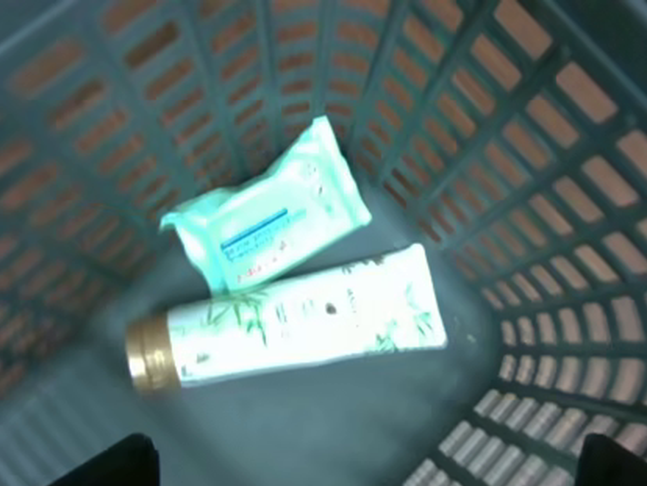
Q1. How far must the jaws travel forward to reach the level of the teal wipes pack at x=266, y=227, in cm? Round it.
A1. For the fingertips to be even with the teal wipes pack at x=266, y=227, the arm must advance 26 cm.

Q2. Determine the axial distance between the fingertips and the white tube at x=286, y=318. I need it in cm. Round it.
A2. Along the tool axis, the white tube at x=286, y=318 sits beyond the tool tip by 23 cm.

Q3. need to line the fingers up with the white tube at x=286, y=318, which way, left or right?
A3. Aligning the TCP with the white tube at x=286, y=318 requires a shift to the left.

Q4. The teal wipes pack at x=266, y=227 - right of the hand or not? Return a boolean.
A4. false

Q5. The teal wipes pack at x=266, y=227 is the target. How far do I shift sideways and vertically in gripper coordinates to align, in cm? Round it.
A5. The alignment correction needed for the teal wipes pack at x=266, y=227 in gripper coordinates is 6 cm left and 5 cm down.

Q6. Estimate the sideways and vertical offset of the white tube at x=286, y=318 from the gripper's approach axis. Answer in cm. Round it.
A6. In the gripper frame, pointing the fingers straight at the white tube at x=286, y=318 calls for a shift of 5 cm left and 10 cm down.

